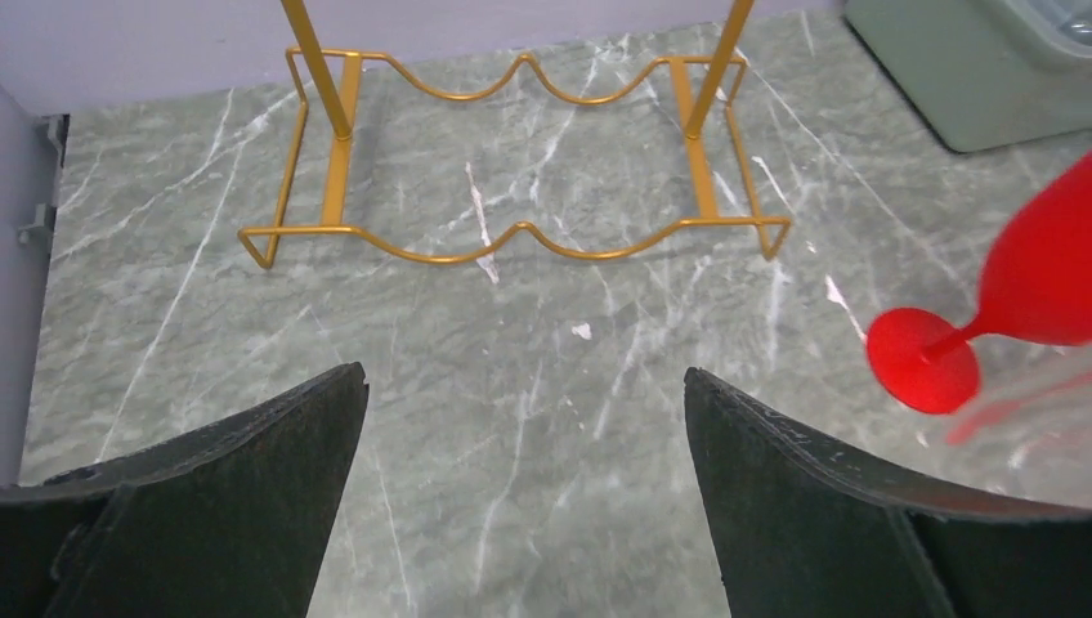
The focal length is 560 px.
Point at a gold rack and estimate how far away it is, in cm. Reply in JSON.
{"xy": [335, 106], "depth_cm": 33.6}
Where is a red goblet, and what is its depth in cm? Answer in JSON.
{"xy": [1037, 271], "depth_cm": 24.7}
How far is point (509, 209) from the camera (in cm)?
39.7
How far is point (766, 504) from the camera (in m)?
0.094
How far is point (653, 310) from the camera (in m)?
0.366
